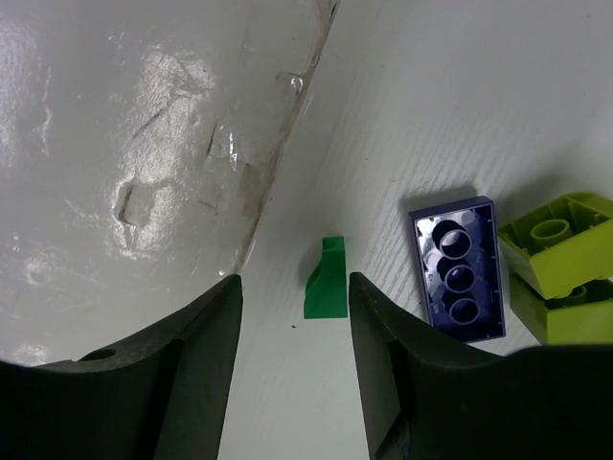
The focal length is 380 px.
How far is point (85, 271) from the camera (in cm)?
17.2
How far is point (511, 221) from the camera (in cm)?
15.7
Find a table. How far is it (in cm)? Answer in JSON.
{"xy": [383, 126], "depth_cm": 14.8}
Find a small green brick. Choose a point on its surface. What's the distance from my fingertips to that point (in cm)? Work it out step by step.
Where the fingertips would meet: pixel (295, 281), depth ≈ 14.9 cm
Small green brick: pixel (326, 282), depth ≈ 15.8 cm
Forward = object depth − fingertip depth = 15.8 − 14.9 = 0.9 cm
Right of the fingertips ≈ 1.3 cm
Down from the fingertips ≈ 0.1 cm
Straight-line distance = √(forward² + right² + down²) = √(0.9² + 1.3² + 0.1²) = 1.6 cm
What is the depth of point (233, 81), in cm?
14.3
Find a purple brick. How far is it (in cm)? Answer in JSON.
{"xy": [460, 269], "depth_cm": 15.8}
